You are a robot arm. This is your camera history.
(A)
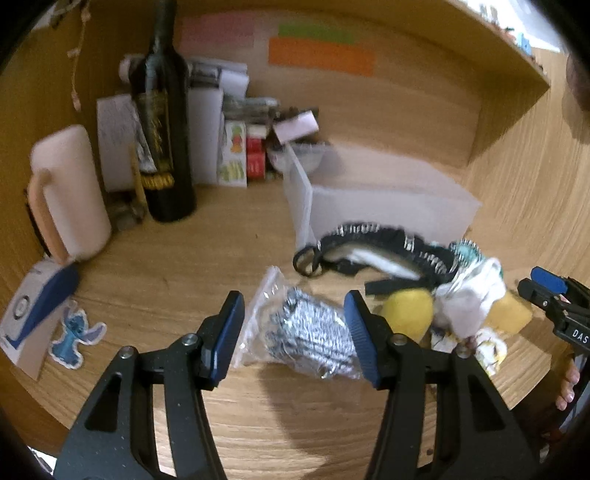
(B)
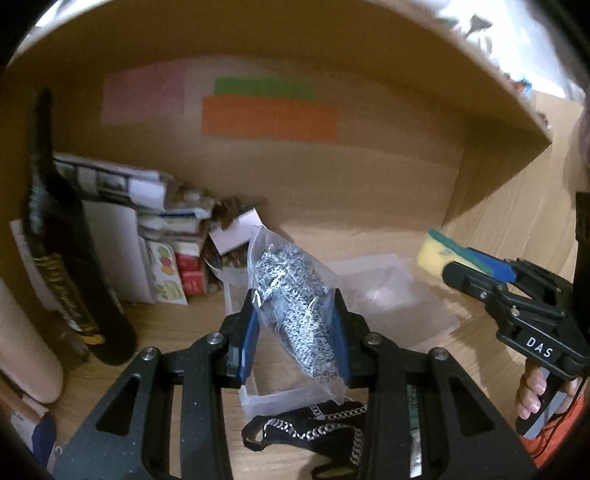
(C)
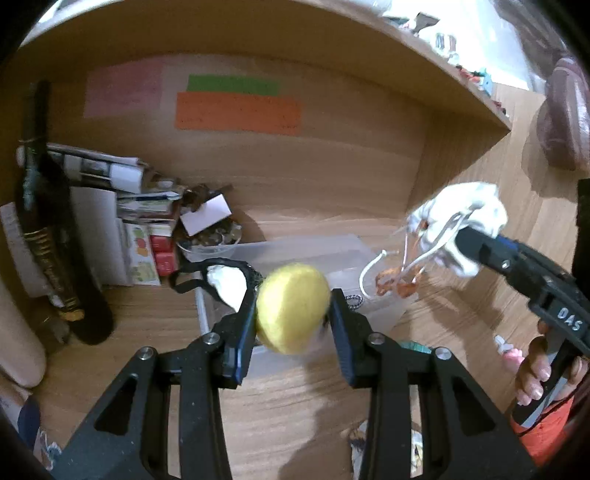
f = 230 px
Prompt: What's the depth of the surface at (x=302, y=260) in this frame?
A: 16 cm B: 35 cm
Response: B

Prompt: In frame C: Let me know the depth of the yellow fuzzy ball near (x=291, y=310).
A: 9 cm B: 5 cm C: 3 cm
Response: A

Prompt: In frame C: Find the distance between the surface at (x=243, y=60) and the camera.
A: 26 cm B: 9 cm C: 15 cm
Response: A

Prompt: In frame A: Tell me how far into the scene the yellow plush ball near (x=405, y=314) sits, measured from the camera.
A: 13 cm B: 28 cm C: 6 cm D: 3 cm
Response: A

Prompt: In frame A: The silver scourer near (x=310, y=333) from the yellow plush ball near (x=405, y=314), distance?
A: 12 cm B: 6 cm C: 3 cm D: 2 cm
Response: B

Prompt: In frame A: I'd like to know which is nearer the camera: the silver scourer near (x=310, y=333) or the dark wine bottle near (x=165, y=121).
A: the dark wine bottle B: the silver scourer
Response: B

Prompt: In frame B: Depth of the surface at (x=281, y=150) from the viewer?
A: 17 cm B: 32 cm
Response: B

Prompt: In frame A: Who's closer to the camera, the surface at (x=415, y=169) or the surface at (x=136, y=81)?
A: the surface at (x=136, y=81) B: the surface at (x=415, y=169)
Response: A

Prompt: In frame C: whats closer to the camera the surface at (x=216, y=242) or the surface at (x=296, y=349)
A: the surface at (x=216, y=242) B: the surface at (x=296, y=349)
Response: B

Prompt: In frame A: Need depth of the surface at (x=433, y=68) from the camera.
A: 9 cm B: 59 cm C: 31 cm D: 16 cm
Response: C

